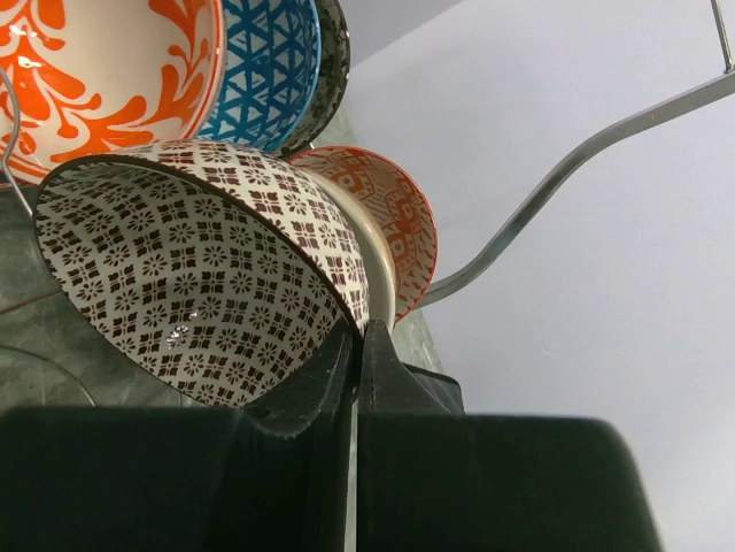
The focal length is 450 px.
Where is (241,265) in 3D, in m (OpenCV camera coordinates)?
(-0.054, -0.004, 0.181)

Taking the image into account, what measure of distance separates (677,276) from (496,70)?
33.4cm

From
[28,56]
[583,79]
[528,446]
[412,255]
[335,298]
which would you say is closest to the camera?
[528,446]

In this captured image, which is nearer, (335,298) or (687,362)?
(335,298)

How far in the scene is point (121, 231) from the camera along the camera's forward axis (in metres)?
0.159

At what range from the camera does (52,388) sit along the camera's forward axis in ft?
0.636

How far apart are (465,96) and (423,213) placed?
1.243 ft

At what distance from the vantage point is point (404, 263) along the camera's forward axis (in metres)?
0.293

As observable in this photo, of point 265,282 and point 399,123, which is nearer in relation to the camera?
point 265,282

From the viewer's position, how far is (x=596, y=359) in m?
0.580

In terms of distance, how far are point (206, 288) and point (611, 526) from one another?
0.177 metres

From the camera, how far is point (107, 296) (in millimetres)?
167

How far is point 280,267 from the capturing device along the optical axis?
0.582 feet

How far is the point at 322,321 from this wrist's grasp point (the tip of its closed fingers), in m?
0.028

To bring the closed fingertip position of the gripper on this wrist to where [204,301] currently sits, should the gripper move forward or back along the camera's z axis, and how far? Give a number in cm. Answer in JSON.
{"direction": "forward", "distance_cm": 3.4}

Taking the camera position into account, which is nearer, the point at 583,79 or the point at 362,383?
the point at 362,383

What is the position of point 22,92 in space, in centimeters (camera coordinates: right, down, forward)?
(-14.2, -7.2, 17.9)

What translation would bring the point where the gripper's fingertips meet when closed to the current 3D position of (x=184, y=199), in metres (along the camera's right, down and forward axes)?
(-0.063, -0.045, 0.011)

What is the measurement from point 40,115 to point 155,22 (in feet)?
0.199

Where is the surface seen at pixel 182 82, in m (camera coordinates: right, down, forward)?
(-0.083, -0.082, 0.192)

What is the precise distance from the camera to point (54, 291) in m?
0.207

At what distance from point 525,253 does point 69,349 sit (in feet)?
1.695

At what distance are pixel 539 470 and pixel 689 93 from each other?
303 mm

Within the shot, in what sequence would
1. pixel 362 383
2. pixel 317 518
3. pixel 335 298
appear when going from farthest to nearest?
1. pixel 335 298
2. pixel 362 383
3. pixel 317 518

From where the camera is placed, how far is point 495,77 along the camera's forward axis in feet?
1.886

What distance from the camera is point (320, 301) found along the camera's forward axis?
0.565ft

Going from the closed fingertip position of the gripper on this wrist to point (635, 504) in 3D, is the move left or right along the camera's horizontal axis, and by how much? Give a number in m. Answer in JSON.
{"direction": "right", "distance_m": 0.023}
